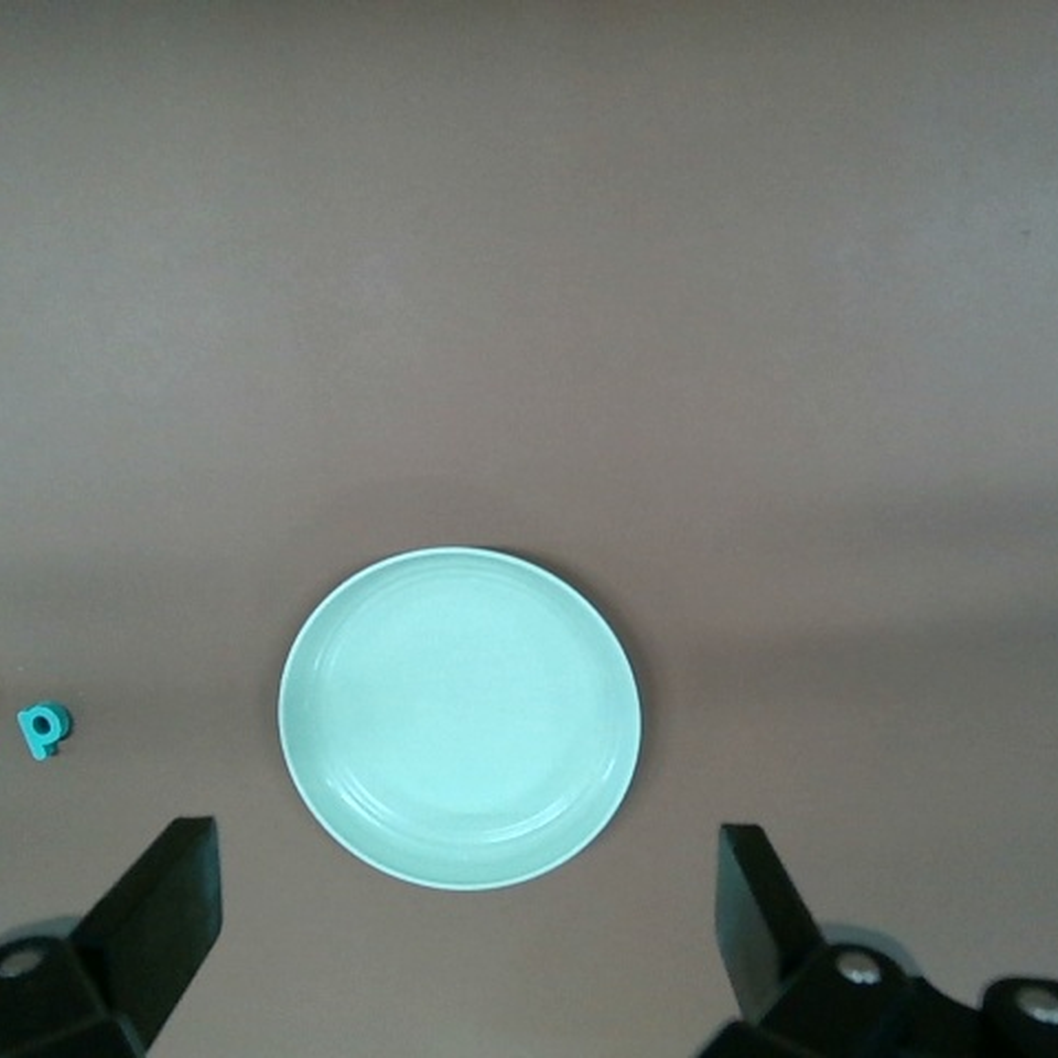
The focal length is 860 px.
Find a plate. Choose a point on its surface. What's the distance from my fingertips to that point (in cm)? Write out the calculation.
Where the fingertips would meet: at (476, 843), depth ~ 16.4 cm
Plate: at (461, 704), depth ~ 48.4 cm
Ahead = object depth - fingertip depth = 48.4 - 16.4 = 32.0 cm
Right of the fingertips ~ -2.9 cm
Down from the fingertips ~ 3.8 cm
Total distance = sqrt(ahead**2 + right**2 + down**2) = sqrt(32.0**2 + (-2.9)**2 + 3.8**2) = 32.4 cm
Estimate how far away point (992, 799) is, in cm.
47.6
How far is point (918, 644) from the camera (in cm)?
46.4
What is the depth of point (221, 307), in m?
0.454
